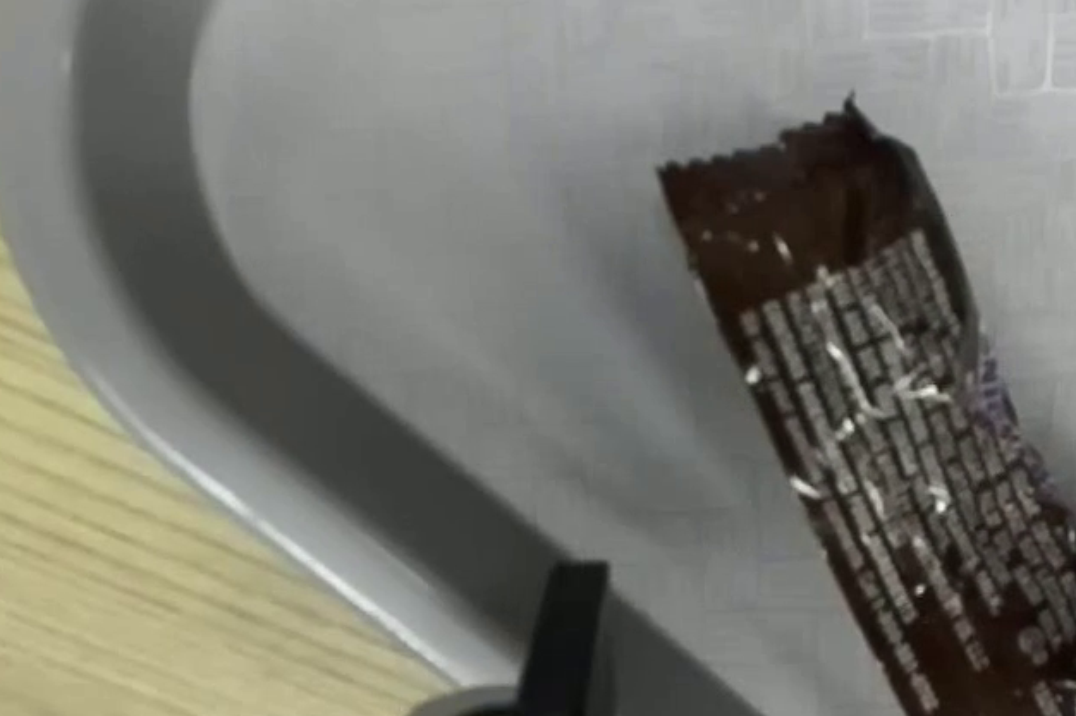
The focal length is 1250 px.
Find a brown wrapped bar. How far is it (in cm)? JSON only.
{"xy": [910, 512], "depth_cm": 15.5}
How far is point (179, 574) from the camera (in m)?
0.187
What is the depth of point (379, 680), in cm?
19.2
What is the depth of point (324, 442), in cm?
16.8
